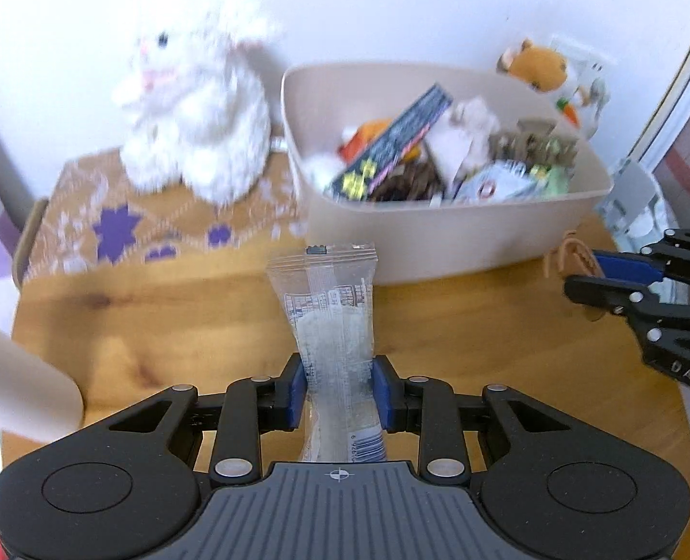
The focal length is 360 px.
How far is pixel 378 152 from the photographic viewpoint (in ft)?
0.843

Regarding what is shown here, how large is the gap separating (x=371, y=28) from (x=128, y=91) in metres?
0.257

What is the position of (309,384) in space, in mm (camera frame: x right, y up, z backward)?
(-13, -37, -125)

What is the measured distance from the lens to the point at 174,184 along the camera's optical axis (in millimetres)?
349

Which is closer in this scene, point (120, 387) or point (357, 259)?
point (357, 259)

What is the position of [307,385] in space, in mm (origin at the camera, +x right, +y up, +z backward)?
(-13, -38, -123)

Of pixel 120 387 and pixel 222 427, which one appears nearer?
pixel 222 427

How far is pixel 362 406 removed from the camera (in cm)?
12.7

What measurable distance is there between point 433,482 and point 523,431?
2.6 centimetres

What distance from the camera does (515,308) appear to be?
1.103 feet

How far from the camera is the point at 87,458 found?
52 millimetres

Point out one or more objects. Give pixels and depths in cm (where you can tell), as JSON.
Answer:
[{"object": "purple-patterned mat", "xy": [115, 222]}, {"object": "wooden bench", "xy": [173, 328], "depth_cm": 26.2}]

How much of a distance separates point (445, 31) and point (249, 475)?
40.9 cm

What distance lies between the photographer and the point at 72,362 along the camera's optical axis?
0.216 metres

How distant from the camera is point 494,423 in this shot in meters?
0.078

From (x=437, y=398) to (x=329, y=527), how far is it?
5.1 centimetres

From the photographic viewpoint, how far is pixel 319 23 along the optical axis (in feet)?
1.016
